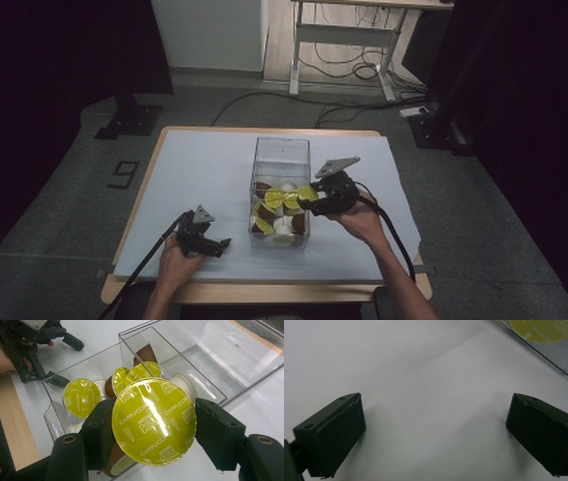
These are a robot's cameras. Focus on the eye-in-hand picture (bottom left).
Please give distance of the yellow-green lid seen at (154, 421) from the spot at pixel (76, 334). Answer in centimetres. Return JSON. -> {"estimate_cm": 36.8}
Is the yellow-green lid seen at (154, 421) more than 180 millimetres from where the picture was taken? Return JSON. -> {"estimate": false}
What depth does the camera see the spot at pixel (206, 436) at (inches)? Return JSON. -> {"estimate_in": 3.3}
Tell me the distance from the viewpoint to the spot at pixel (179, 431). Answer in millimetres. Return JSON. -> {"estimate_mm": 90}
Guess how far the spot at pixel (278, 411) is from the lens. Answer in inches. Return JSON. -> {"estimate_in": 10.9}
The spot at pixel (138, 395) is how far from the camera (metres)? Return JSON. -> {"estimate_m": 0.090}
